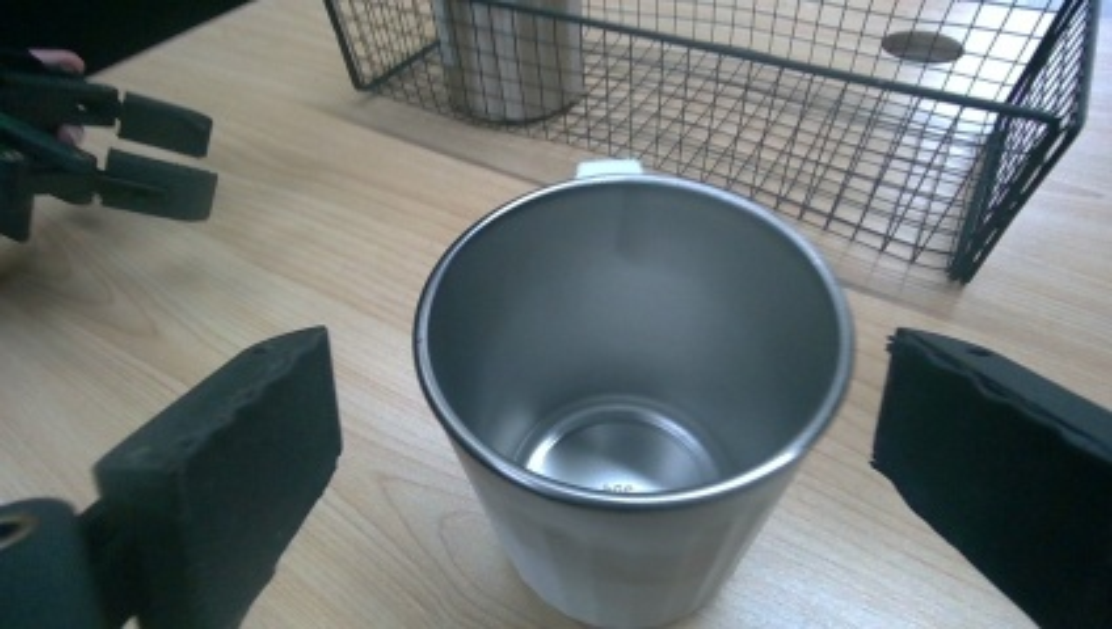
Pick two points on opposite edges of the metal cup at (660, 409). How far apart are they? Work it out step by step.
Physical size ≈ 8.3 cm
Opposite edges: (439, 267), (783, 488)
Size in the image = √((783 − 439)² + (488 − 267)²) = 409 px
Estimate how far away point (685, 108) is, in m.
0.352
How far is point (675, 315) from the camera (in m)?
0.168
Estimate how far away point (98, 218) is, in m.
0.324
